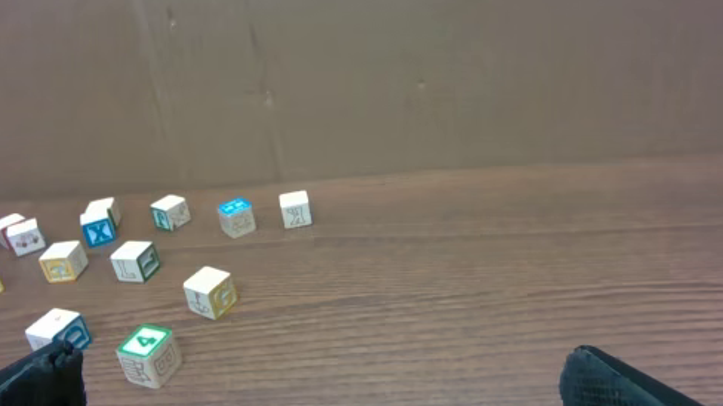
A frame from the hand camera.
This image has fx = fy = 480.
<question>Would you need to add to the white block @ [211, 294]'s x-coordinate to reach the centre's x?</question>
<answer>Yes.</answer>
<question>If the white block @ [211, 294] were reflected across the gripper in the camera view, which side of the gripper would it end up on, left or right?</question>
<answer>Right.</answer>
